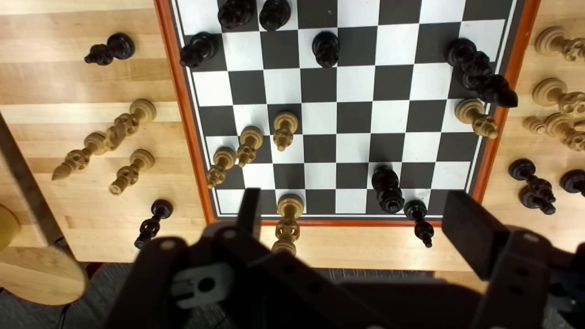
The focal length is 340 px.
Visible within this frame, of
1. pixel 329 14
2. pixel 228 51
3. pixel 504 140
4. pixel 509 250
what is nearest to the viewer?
pixel 509 250

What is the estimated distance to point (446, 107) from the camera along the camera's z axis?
37.2 centimetres

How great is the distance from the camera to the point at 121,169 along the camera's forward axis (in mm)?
415

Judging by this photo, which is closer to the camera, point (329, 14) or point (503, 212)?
point (329, 14)

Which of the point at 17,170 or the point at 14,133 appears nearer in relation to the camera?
the point at 14,133

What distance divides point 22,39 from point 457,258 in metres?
0.646

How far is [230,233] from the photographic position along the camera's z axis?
0.113 meters

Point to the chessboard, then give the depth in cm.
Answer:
(343, 114), 38.5 cm

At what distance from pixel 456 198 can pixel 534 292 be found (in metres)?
0.068

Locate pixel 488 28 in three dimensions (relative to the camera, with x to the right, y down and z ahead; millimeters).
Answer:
(191, -134, 329)

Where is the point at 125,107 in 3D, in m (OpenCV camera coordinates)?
(-0.211, -0.072, 0.421)

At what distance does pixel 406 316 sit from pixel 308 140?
1.083 feet

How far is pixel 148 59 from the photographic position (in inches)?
15.24

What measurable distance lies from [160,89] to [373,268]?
16.14 inches

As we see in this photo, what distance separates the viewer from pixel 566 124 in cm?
37.1

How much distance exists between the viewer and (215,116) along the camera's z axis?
0.399m

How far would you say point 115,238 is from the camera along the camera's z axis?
0.544 meters

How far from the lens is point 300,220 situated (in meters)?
0.475
